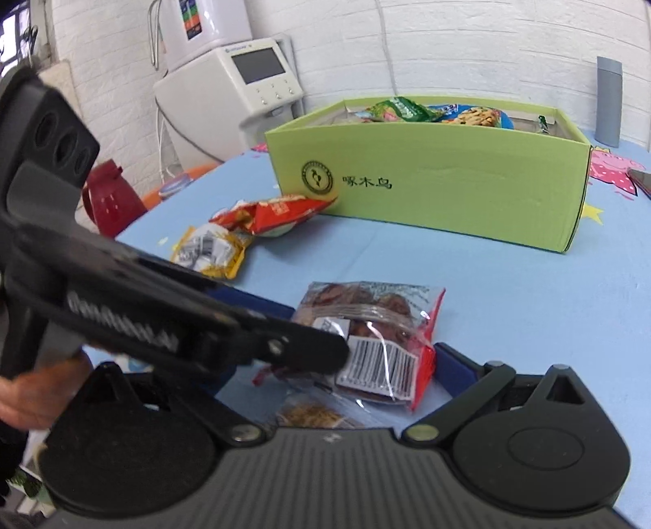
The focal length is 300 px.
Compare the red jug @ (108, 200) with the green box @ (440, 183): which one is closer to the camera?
green box

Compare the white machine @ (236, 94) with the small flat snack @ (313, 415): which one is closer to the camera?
small flat snack

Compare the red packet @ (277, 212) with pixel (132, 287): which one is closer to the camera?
pixel (132, 287)

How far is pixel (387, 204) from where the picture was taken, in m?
0.253

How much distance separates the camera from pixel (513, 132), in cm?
15.8

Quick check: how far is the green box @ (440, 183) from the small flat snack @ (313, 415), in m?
0.182

